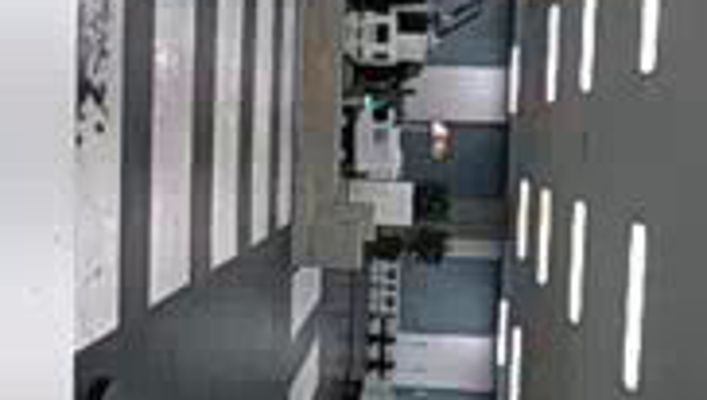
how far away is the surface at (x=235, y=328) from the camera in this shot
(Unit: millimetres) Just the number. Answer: 4733
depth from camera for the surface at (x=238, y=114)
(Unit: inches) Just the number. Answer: 182.4
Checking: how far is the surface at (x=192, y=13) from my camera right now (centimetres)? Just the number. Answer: 361.2
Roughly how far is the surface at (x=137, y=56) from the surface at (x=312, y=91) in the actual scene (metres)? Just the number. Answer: 4.378
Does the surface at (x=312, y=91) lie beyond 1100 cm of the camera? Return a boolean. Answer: False
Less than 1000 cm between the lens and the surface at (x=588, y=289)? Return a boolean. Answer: True
